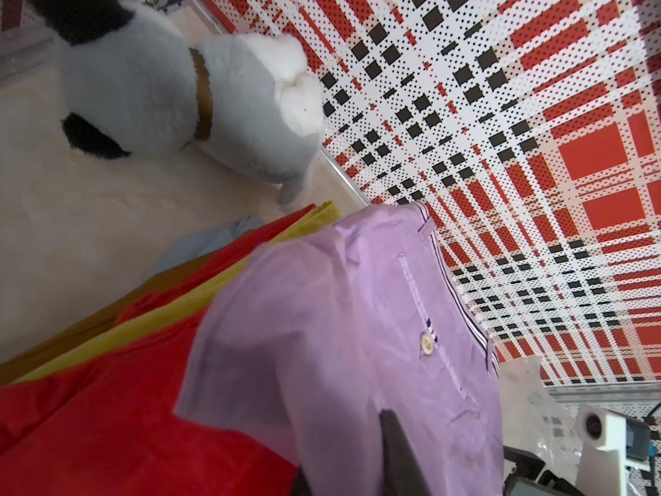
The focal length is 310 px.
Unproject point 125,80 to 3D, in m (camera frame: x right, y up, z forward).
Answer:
(-0.162, 0.125, 0.267)

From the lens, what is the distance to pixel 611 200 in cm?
47.1

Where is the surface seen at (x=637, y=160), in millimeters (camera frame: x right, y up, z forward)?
(443, 118, 419)

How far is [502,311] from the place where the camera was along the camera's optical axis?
753mm

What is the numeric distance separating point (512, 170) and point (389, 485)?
0.547 meters

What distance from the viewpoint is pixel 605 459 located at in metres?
0.263

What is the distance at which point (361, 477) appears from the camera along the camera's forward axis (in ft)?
0.231

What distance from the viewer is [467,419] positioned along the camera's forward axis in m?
0.254

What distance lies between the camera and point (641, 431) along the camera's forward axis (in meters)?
0.260

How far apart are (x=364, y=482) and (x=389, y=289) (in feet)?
0.534

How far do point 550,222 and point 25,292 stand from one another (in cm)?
68.9

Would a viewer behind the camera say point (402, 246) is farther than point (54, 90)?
No

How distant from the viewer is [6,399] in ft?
0.377

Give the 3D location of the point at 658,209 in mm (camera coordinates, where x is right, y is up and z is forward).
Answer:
(514, 57, 452)

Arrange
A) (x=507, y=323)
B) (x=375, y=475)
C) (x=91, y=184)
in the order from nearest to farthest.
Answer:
(x=375, y=475), (x=91, y=184), (x=507, y=323)

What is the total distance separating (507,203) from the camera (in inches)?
21.47

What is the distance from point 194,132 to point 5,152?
0.137 m

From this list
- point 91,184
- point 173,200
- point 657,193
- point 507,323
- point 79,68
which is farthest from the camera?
point 507,323

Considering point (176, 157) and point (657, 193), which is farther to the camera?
point (657, 193)

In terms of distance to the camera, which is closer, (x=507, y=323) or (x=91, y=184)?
(x=91, y=184)

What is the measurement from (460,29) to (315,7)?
19.6 cm

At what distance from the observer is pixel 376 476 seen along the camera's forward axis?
72 mm

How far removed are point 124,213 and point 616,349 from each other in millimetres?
988
